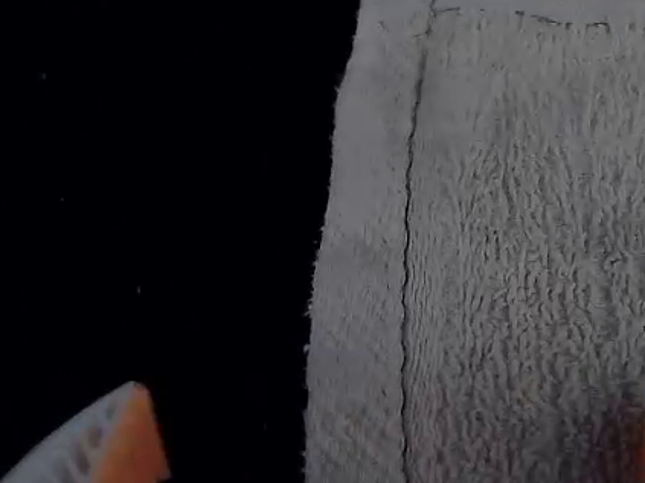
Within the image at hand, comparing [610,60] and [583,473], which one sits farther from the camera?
[610,60]

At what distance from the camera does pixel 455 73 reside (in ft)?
0.441

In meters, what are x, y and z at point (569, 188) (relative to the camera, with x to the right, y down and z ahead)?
(0.038, -0.008, 0.126)

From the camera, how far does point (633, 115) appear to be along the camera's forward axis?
130 mm

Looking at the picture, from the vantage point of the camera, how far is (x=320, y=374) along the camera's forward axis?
118 mm

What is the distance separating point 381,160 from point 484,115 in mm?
18

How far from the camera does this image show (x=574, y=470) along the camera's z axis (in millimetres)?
110

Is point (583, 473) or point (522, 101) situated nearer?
point (583, 473)

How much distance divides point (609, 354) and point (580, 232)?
0.019 m

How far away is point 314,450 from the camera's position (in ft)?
0.374

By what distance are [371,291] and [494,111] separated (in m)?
0.036

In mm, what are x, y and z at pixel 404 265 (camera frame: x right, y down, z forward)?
(12, 4, 123)

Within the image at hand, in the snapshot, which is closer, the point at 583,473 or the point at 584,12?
the point at 583,473

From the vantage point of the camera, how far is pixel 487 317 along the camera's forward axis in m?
0.119

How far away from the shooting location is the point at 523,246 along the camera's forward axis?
12.3 cm

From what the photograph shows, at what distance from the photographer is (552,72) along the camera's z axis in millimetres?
134

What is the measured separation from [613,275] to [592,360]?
0.014 meters

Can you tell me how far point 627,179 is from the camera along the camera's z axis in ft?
0.412

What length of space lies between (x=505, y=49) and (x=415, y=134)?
0.075 ft

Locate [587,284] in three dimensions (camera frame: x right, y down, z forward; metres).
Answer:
(0.039, 0.006, 0.120)
